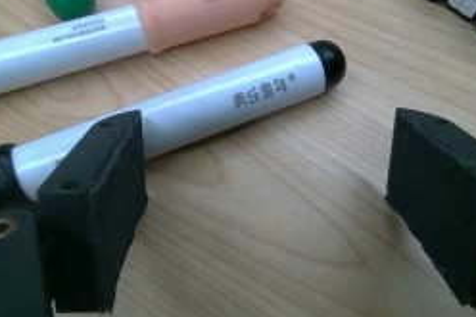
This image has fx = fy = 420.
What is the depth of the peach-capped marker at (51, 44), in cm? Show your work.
Physical span ≈ 1.4 cm
Opposite edges: (47, 27), (60, 74)
Span in pixels = √((60 - 47)² + (74 - 27)²) = 49 px
Distance from the camera = focal length · physical span / span in pixels = 420 · 1.4 / 49 = 12.0 cm
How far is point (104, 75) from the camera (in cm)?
12.9
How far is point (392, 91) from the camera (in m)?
0.12
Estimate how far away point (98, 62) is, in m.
0.12
